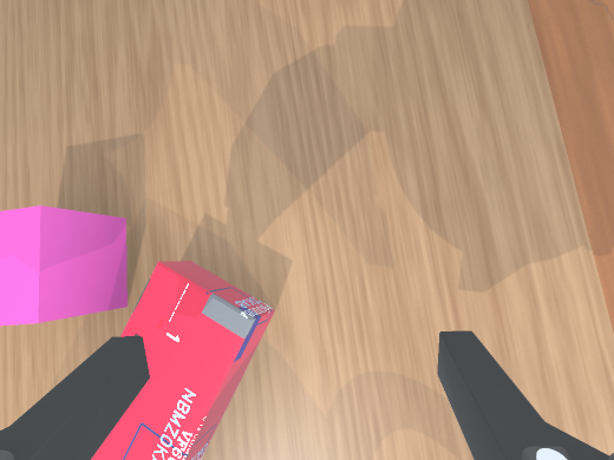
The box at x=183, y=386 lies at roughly 12 centimeters from the camera.
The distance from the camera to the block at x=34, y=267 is 12 centimeters.
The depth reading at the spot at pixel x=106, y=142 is 16 centimeters.
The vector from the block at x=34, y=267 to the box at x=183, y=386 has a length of 6 centimeters.
